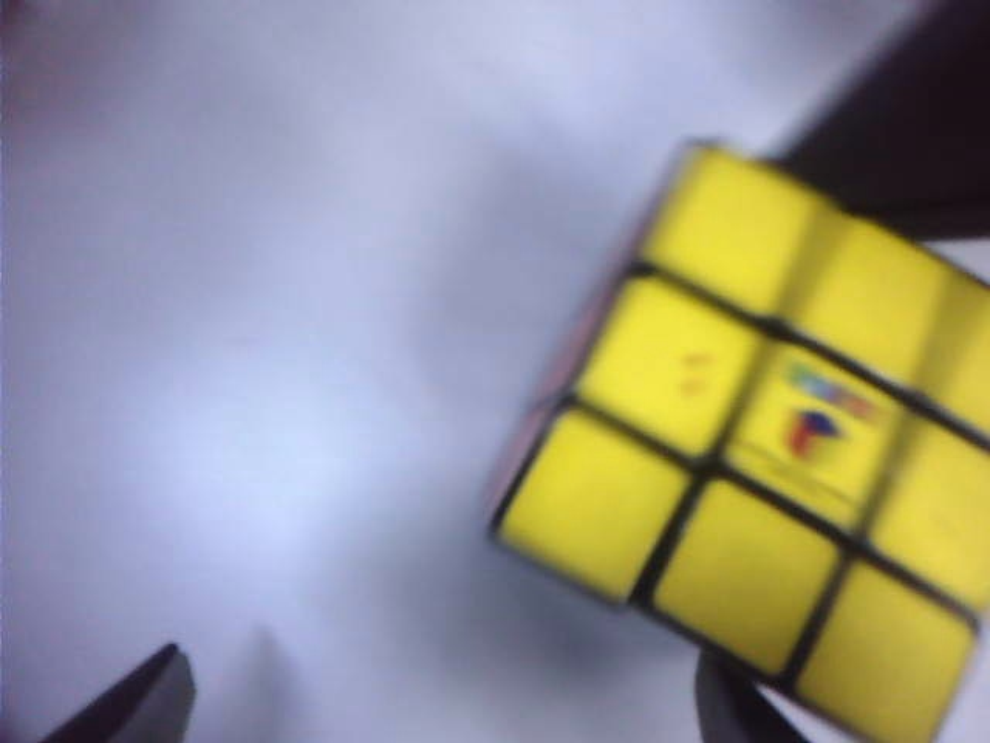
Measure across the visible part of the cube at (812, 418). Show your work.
True size ≈ 5.6 cm
Opposite edges: (696, 639), (905, 242)
Size in pixels = √((905 - 696)² + (639 - 242)²) = 449 px
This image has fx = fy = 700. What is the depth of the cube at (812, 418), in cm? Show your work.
Distance from the camera = focal length × true size / size in pixels = 700 × 5.6 / 449 = 8.7 cm
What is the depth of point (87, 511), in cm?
12.5
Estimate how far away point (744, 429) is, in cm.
8.3
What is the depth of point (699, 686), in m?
0.095
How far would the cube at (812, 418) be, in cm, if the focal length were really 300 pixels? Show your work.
Distance from the camera = focal length × true size / size in pixels = 300 × 5.6 / 449 = 3.7 cm
